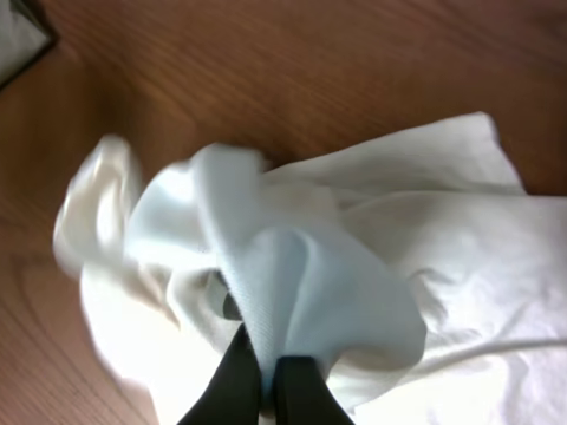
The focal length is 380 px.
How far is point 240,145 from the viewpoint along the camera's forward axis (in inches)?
14.74

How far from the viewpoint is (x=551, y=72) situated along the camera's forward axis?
0.344 metres

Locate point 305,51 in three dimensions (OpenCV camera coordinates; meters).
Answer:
(0.022, -0.162, 0.384)

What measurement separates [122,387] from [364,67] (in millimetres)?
376

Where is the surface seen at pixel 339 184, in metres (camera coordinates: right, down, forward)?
(0.051, -0.025, 0.351)

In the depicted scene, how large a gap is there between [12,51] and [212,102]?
23.7cm

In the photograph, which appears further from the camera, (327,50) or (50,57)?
(50,57)

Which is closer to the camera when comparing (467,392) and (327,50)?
(467,392)

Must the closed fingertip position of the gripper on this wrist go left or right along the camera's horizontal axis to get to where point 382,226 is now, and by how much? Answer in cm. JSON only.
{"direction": "right", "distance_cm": 8.8}

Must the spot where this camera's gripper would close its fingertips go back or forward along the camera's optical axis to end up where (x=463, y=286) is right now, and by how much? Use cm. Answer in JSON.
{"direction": "forward", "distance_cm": 21.7}

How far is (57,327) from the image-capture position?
365 millimetres

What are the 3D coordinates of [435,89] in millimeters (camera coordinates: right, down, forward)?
(140, -114, 357)

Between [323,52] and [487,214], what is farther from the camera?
[323,52]

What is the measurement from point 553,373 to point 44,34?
0.581 m

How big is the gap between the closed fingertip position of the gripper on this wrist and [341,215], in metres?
0.248

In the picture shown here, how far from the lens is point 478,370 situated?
29.7 centimetres

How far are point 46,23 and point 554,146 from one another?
552 millimetres

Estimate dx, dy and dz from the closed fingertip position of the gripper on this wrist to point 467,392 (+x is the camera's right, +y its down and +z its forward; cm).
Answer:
(14.4, 10.3, 20.1)

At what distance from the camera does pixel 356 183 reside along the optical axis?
34.9 centimetres

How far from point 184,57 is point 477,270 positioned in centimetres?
34.9

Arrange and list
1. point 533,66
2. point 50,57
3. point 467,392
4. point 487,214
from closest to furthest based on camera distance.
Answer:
point 467,392
point 487,214
point 533,66
point 50,57

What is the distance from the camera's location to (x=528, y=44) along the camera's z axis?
352 mm

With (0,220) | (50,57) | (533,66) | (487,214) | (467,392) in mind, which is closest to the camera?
(467,392)

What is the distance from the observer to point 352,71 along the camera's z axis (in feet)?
1.221

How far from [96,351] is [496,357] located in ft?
1.123

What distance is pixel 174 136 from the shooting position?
0.387 meters

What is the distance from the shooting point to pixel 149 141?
0.390 metres
